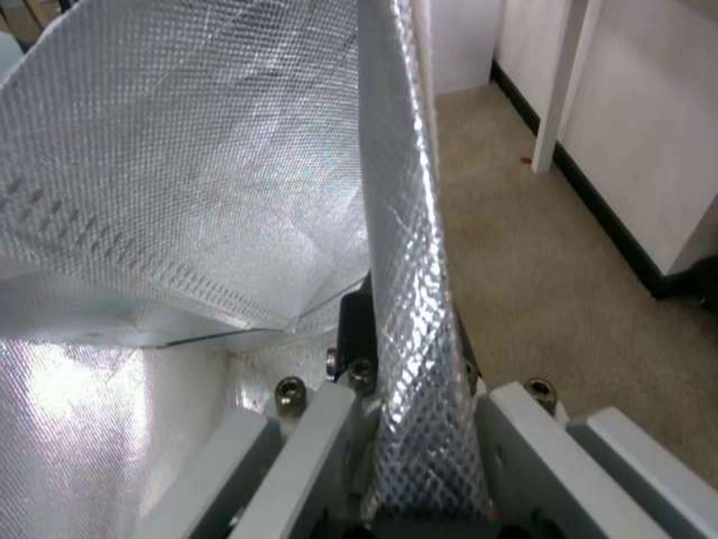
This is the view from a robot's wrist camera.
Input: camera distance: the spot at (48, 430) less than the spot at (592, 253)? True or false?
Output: true
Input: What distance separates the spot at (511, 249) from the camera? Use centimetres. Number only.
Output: 99.9
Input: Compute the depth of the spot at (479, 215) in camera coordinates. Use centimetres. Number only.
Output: 107.6
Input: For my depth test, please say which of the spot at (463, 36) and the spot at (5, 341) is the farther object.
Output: spot at (463, 36)
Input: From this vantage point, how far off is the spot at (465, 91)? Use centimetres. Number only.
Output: 144.2
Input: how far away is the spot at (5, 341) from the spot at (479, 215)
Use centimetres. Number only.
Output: 105.6
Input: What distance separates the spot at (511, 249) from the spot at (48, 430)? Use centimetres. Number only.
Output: 100.6
